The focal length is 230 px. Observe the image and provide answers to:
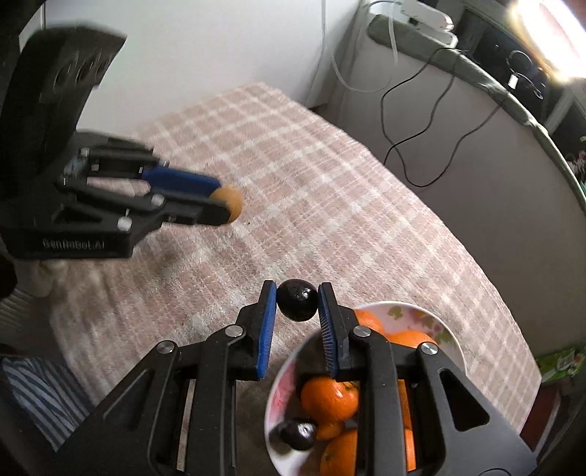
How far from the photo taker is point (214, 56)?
0.279 meters

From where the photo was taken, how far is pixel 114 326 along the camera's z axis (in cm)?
13.8

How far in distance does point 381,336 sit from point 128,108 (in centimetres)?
40.6

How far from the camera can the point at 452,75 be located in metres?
0.290

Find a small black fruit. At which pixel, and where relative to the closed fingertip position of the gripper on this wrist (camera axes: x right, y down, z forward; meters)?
(296, 300), offset (0.000, 0.001, -0.011)

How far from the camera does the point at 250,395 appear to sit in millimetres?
136

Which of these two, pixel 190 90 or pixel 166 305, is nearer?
pixel 166 305

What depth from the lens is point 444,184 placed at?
47.0 cm

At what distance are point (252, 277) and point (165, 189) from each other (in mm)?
101

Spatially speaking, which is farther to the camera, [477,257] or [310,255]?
[477,257]

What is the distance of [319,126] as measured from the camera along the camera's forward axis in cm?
30.9

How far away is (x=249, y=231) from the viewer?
209mm

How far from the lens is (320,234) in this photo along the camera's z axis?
220 millimetres

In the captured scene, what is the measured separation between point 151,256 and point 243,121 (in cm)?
22.3

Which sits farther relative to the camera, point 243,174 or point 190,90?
point 190,90

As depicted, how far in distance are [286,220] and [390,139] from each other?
0.434 meters

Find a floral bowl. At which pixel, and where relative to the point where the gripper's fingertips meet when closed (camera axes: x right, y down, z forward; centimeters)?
[450, 340], offset (13.9, 6.1, 1.9)

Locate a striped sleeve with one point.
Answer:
[40, 395]

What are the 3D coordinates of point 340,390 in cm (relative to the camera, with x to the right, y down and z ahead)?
(2.8, 9.7, 11.0)

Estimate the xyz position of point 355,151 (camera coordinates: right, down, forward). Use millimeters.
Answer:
(85, -111, 292)
